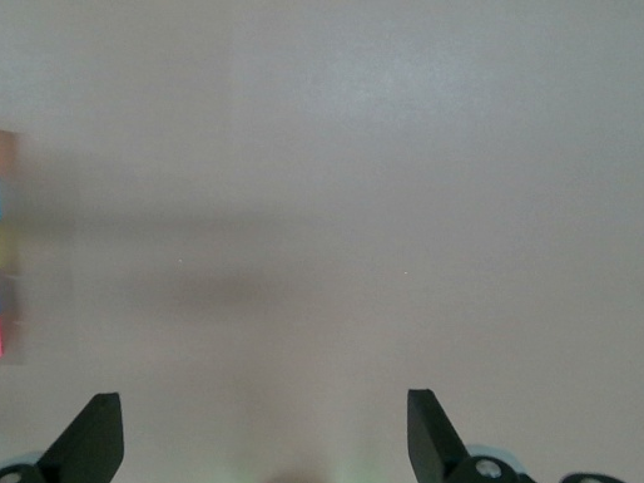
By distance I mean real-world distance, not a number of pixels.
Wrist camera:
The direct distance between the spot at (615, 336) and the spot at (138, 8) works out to 78 centimeters.
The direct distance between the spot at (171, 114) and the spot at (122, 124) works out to 7 centimeters.
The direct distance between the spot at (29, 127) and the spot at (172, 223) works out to 22 centimeters.
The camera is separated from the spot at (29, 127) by 61 centimeters.
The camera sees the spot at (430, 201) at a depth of 65 centimeters.
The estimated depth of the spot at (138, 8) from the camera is 58 centimeters.
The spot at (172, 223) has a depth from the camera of 64 centimeters.
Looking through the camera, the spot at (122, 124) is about 61 centimeters away.
